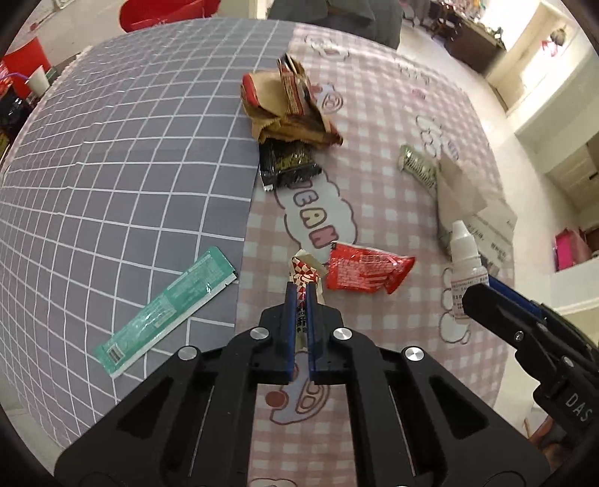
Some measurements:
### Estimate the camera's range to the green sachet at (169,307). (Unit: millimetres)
The depth is 152 mm.

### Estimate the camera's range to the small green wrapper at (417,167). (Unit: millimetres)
The depth is 218 mm.

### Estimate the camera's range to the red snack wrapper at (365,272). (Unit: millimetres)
The depth is 178 mm.

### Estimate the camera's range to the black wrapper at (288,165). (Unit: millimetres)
The depth is 190 mm.

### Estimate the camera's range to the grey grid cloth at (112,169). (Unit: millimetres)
The depth is 183 mm.

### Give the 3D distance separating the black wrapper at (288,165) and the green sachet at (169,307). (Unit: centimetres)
15.3 cm or so.

